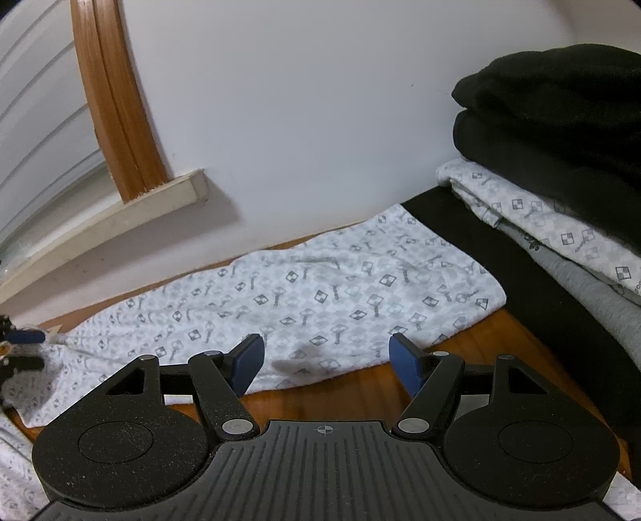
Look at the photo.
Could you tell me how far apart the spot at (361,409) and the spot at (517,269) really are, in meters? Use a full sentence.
The segment joining the spot at (361,409) and the spot at (517,269) has a length of 0.142 meters.
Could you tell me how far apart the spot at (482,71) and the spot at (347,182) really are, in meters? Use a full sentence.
The segment joining the spot at (482,71) and the spot at (347,182) has a length of 0.184 meters.
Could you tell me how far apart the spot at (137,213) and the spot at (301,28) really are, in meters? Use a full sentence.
The segment joining the spot at (137,213) and the spot at (301,28) has a length of 0.257 meters.
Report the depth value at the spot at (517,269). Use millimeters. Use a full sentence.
From where the picture was taken, the spot at (517,269) is about 181 millimeters away.
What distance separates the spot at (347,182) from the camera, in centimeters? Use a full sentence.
The range from the camera to the spot at (347,182) is 31.5 centimeters.
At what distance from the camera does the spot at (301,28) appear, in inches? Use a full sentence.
From where the picture was taken, the spot at (301,28) is about 8.9 inches away.
